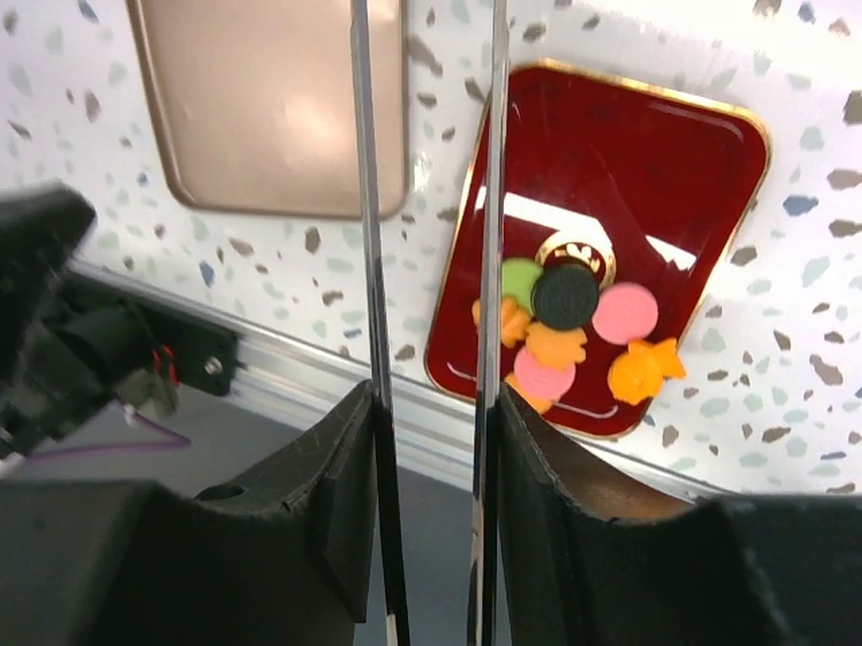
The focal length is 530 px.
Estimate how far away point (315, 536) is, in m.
0.07
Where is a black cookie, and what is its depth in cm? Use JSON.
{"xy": [567, 288], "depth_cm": 35.5}
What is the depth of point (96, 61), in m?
0.37
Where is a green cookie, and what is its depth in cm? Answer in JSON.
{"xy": [521, 272], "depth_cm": 36.6}
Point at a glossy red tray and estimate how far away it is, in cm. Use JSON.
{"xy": [660, 164], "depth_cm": 32.5}
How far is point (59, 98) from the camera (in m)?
0.39
